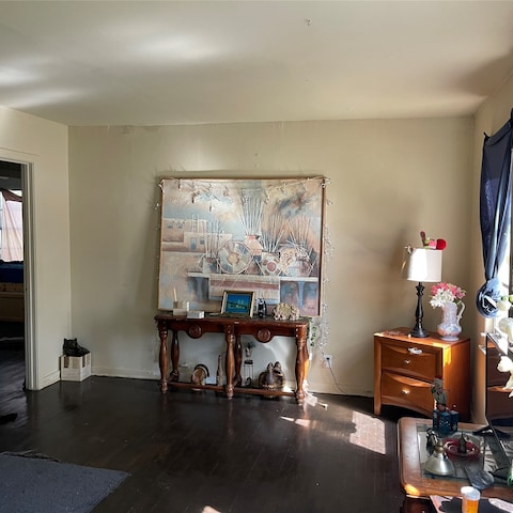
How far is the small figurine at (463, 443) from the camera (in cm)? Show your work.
Edge pixels: (462, 433), (462, 454)
Physical size ≈ 8.7 cm
Size in the image = 454 - 433 = 21 px
Focal length ≈ 480 px
Distance = focal length · physical size / size in the image = 480 · 8.7 / 21 = 198.9 cm
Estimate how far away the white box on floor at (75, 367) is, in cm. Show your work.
Edge pixels: (60, 367), (91, 367)
Physical size ≈ 30.4 cm
Size in the image = 91 - 60 = 31 px
Distance = focal length · physical size / size in the image = 480 · 30.4 / 31 = 470.7 cm
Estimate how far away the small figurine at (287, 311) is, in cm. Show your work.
Edge pixels: (272, 311), (299, 311)
Physical size ≈ 23.7 cm
Size in the image = 299 - 272 = 27 px
Distance = focal length · physical size / size in the image = 480 · 23.7 / 27 = 421.3 cm
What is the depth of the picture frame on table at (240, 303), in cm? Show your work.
Edge pixels: (221, 303), (254, 303)
Physical size ≈ 29.8 cm
Size in the image = 254 - 221 = 33 px
Distance = focal length · physical size / size in the image = 480 · 29.8 / 33 = 433.5 cm
